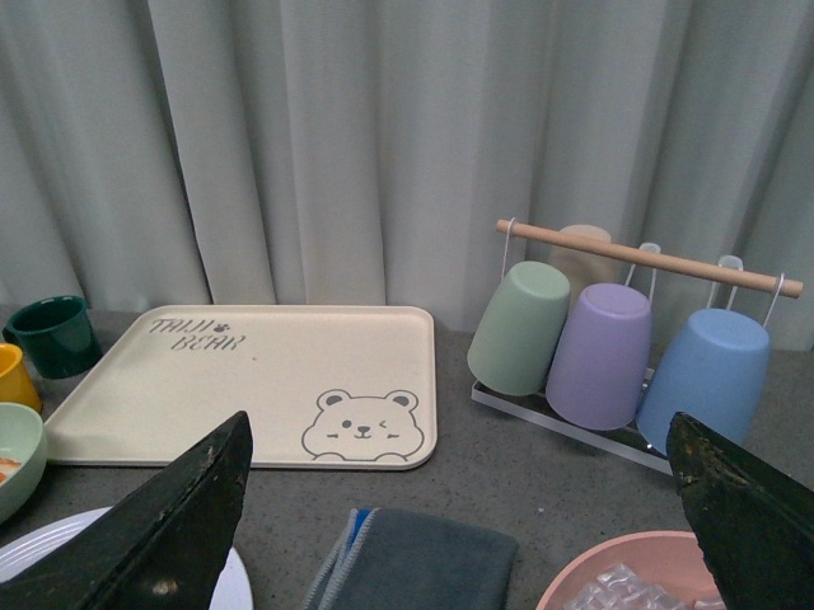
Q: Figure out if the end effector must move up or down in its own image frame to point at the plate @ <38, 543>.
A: Down.
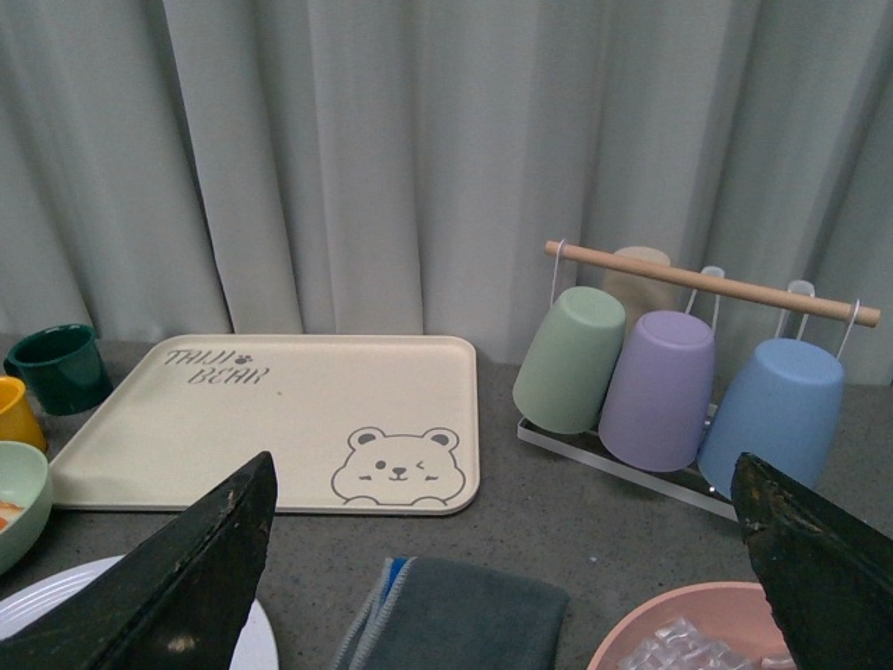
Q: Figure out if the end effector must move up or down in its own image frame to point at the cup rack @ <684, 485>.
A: Down.
